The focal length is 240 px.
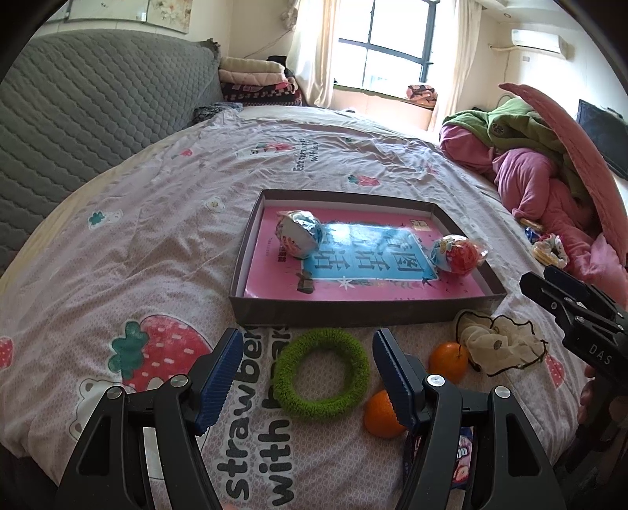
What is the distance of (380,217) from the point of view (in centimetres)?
37.7

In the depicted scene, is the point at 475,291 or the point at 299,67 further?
the point at 299,67

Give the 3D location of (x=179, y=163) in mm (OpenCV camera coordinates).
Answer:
(-318, -258, 486)

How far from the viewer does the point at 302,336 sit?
0.189 metres

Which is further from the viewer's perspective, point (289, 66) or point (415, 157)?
point (289, 66)

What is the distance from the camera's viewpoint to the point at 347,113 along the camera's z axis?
4.582 feet

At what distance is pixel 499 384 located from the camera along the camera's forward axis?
0.171 m

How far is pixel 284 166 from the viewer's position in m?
0.507

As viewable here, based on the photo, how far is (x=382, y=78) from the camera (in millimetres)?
2542

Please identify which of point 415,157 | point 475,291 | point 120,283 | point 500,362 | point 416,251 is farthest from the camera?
point 415,157

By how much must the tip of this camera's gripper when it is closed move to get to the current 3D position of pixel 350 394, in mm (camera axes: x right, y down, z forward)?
(30, 58, 30)

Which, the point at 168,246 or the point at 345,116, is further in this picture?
the point at 345,116

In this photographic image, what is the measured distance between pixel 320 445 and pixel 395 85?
3.896m

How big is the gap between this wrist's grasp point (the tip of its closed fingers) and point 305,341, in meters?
0.059

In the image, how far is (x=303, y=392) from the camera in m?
0.172

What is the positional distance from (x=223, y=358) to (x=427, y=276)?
10.30 inches

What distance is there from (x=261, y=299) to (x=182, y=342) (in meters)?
0.080

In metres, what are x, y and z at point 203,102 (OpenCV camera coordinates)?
(-0.648, -1.010, 1.103)

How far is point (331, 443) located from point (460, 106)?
3387 mm

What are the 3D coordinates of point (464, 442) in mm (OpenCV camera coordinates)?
(128, 144, 131)

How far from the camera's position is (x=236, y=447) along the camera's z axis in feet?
0.434

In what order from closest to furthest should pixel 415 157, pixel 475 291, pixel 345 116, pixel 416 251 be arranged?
pixel 475 291 → pixel 416 251 → pixel 415 157 → pixel 345 116

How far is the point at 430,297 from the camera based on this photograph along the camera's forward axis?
24.8 cm

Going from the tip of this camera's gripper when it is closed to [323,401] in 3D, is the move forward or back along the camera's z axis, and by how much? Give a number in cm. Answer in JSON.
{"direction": "forward", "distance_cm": 3.0}

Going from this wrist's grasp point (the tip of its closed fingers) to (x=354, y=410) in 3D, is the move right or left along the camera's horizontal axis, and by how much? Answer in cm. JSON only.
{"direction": "right", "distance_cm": 3.5}

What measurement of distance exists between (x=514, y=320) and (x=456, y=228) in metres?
0.171

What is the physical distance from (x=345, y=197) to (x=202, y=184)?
0.265m
